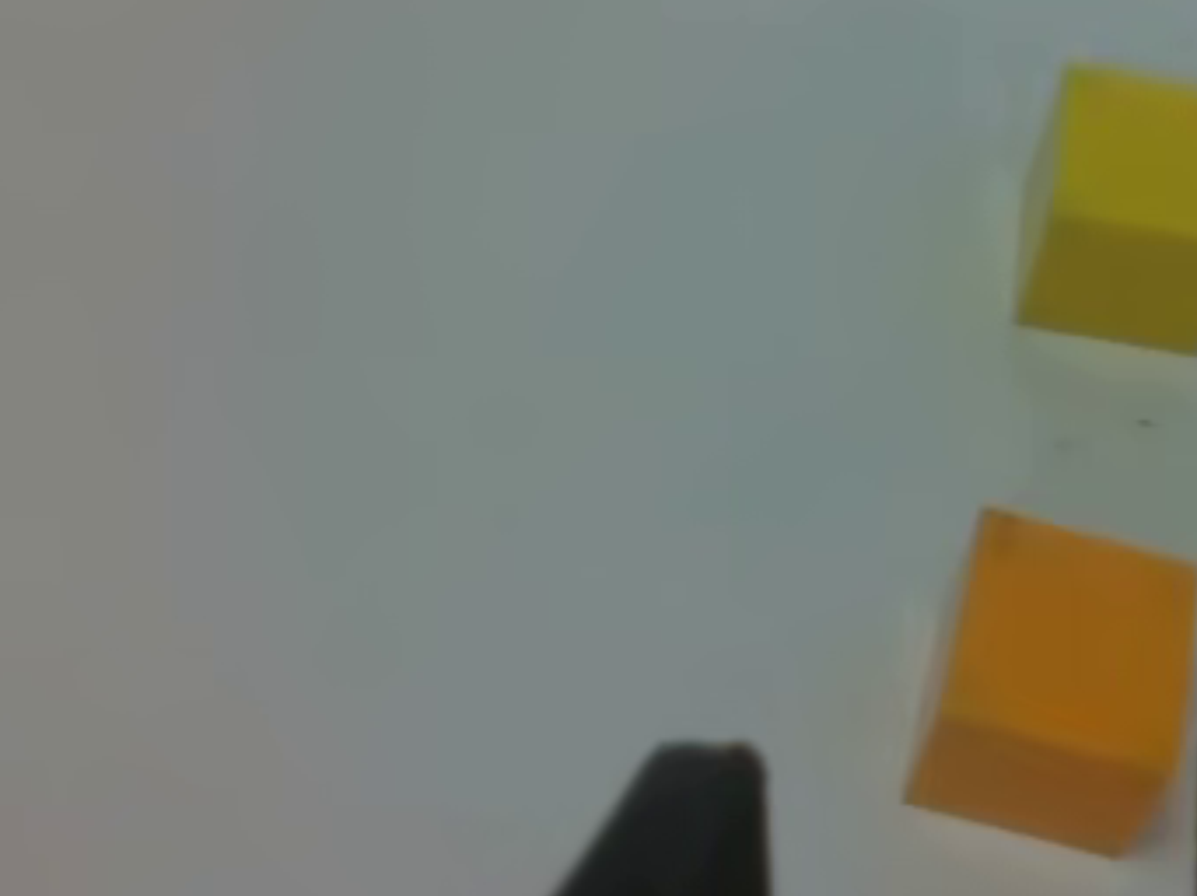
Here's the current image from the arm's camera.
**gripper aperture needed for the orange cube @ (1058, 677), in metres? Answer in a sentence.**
Width-wise, the orange cube @ (1058, 677) comes in at 0.041 m.

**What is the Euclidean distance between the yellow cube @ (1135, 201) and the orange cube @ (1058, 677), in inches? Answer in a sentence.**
The actual distance between the yellow cube @ (1135, 201) and the orange cube @ (1058, 677) is close to 4.2 in.

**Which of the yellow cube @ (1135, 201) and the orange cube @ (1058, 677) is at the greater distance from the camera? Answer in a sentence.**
Comparing how far the yellow cube @ (1135, 201) and the orange cube @ (1058, 677) are from the camera, the farther is the yellow cube.

